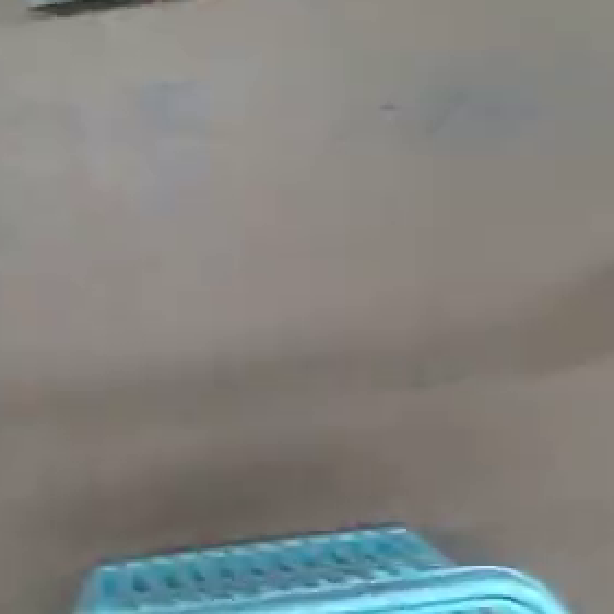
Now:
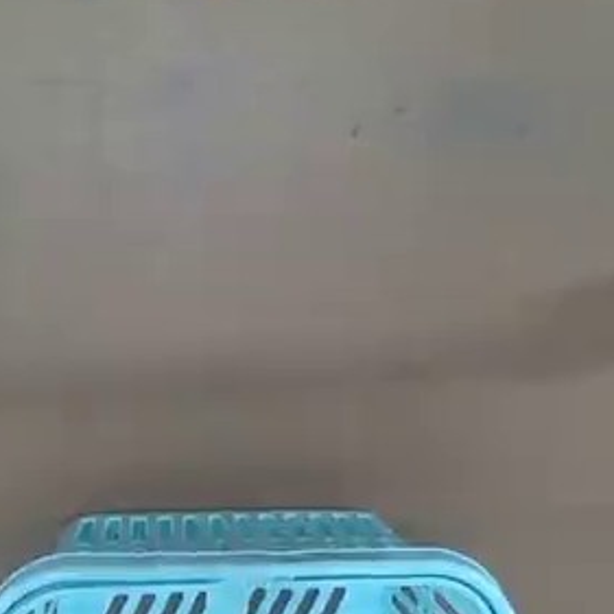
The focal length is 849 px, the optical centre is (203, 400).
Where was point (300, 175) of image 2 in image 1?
[292, 184]
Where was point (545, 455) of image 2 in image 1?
[581, 447]
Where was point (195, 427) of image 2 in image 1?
[211, 459]
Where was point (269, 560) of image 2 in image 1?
[304, 600]
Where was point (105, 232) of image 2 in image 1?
[94, 266]
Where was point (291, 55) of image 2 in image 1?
[269, 59]
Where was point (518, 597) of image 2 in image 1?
[570, 599]
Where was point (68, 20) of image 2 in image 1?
[31, 50]
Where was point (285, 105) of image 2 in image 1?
[268, 113]
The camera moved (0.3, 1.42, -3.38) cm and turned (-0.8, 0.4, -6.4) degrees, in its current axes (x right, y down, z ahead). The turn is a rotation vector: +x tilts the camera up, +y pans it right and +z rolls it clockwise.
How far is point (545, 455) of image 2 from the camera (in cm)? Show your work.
In image 1: (581, 447)
Lens distortion: small
Without the rotation = (581, 447) rotated by (0.8, -0.4, 6.4) degrees = (567, 476)
Shift in x = 567 - 545 = 22 px
Pixels from centre = 567 - 203 = 364 px
Depth = (focal length * move right - pixels from centre * move ahead) / shift = (849 * 0.3 - 364 * (-3.38)) / 22 = (254.7 - (-1230.32)) / 22 = 1485.02 / 22 = 67.5 cm
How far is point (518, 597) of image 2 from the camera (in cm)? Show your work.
In image 1: (570, 599)
Lens distortion: small
Without the rotation = (570, 599) rotated by (0.8, -0.4, 6.4) degrees = (538, 625)
Shift in y = 625 - 597 = 28 px
Pixels from centre = 625 - 400 = 225 px
Depth = (focal length * move down - pixels from centre * move ahead) / shift = (849 * 1.42 - 225 * (-3.38)) / 28 = (1205.58 - (-760.5)) / 28 = 1966.08 / 28 = 70.2 cm
